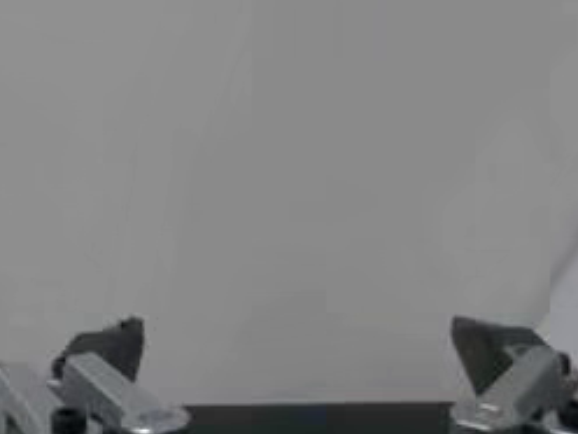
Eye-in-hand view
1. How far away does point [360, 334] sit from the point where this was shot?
30.7 inches.
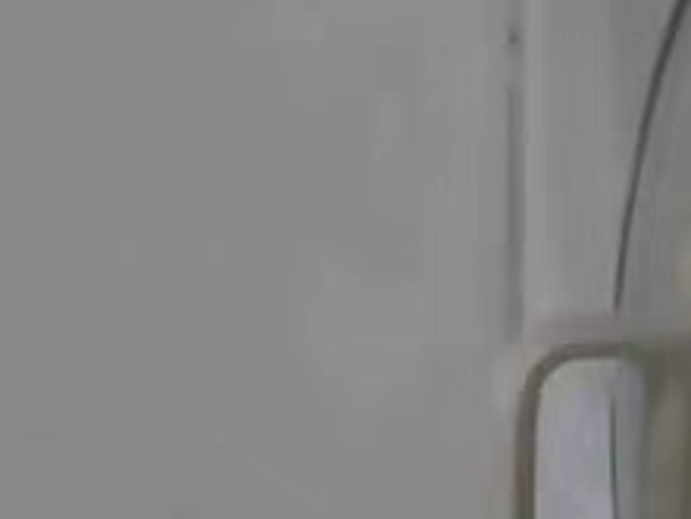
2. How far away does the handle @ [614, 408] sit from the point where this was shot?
15.0 inches.
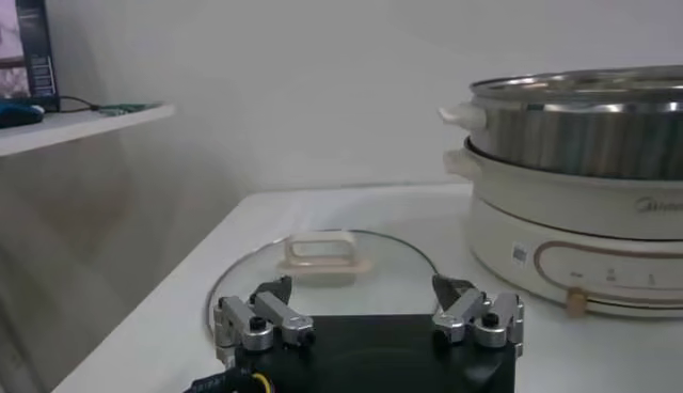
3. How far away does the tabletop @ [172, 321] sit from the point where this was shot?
15.7 inches.
